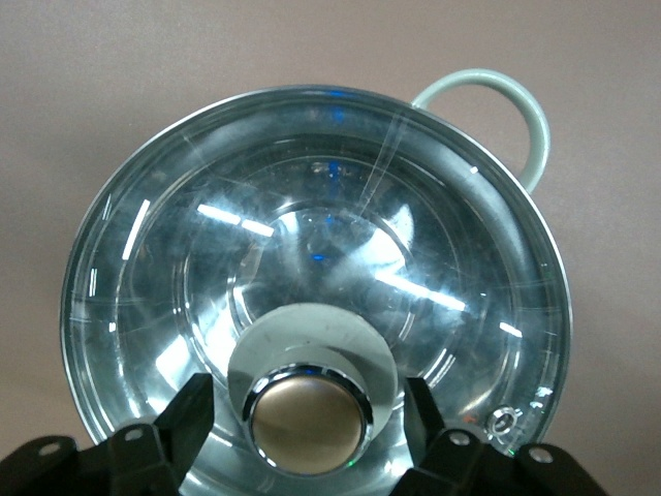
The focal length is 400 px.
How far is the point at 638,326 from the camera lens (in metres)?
0.325

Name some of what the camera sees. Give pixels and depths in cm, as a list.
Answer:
- tan knob (308, 416): 12.8 cm

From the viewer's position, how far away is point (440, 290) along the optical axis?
0.806ft

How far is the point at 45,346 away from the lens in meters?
0.340

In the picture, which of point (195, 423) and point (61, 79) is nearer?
point (195, 423)

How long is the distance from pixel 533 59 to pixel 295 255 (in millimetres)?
222

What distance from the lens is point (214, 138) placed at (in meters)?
0.174

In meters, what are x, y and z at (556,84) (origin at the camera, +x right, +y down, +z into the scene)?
(0.162, -0.123, 0.289)

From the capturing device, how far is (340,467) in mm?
133

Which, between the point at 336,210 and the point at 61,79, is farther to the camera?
the point at 61,79

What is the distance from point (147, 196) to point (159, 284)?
5.5cm

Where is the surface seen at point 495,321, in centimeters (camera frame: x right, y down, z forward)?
(8.3, 3.6, 20.5)

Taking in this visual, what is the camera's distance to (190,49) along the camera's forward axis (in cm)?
29.0

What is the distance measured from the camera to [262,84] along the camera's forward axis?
0.294 meters

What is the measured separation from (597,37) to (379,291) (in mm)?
239

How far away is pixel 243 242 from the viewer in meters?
0.244

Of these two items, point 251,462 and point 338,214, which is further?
point 338,214

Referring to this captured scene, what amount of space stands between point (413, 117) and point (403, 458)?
0.499 feet
